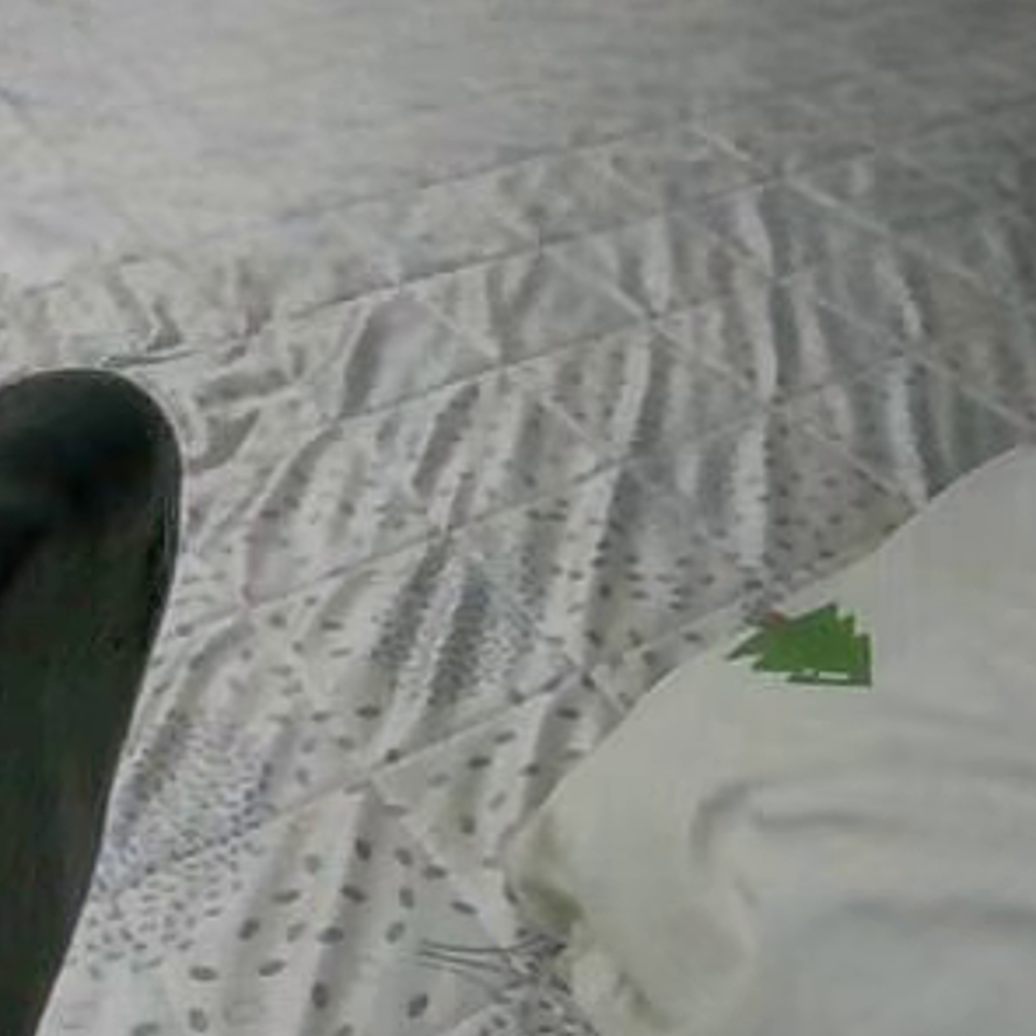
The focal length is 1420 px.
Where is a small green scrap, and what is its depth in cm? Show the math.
Pixel: (813, 649)
Edges: (744, 641), (870, 648)
Size in the image = √((870 - 744)² + (648 - 641)²) = 126 px
Real size ≈ 3.9 cm
Distance from the camera = focal length · real size / size in the image = 1420 · 3.9 / 126 = 44.0 cm
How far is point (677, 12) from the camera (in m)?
1.15
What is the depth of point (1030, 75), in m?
1.08
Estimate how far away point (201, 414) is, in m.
0.69
